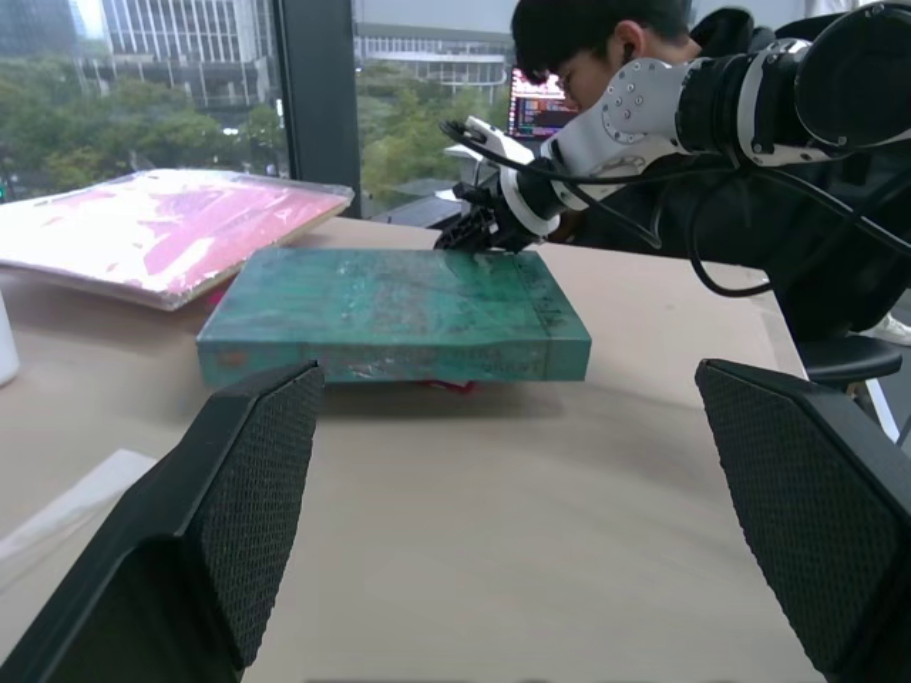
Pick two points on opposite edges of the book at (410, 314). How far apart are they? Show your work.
Actual size ≈ 24.2 cm
Opposite edges: (209, 318), (575, 312)
Size in pixels = √((575 − 209)² + (318 − 312)²) = 366 px
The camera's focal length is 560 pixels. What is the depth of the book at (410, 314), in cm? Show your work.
Distance = focal length × actual size ÷ size in pixels = 560 × 24.2 ÷ 366 = 37.0 cm
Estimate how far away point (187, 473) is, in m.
0.063
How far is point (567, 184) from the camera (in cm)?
40.8
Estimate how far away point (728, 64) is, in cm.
31.6
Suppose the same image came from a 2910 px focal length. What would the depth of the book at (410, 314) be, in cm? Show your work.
Distance = focal length × actual size ÷ size in pixels = 2910 × 24.2 ÷ 366 = 192.4 cm
